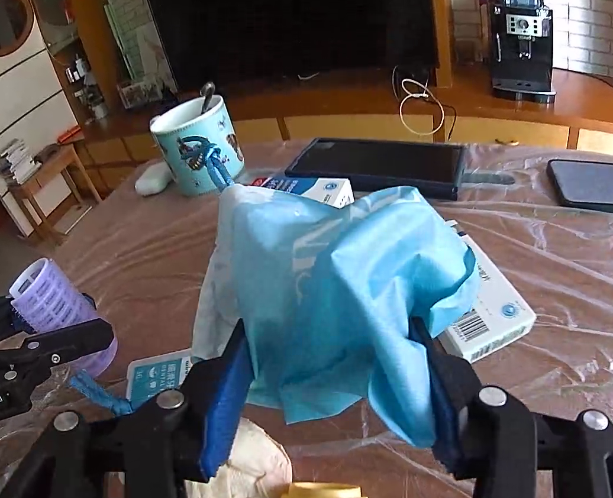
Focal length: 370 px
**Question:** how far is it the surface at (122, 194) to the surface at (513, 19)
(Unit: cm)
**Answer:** 116.1 centimeters

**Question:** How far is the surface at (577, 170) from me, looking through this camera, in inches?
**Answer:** 10.0 inches

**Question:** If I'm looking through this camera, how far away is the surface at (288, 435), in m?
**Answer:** 0.171 meters

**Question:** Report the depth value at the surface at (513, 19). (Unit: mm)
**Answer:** 831 millimeters

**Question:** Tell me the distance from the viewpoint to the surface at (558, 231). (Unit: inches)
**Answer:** 8.6 inches

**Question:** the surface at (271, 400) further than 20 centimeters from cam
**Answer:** no

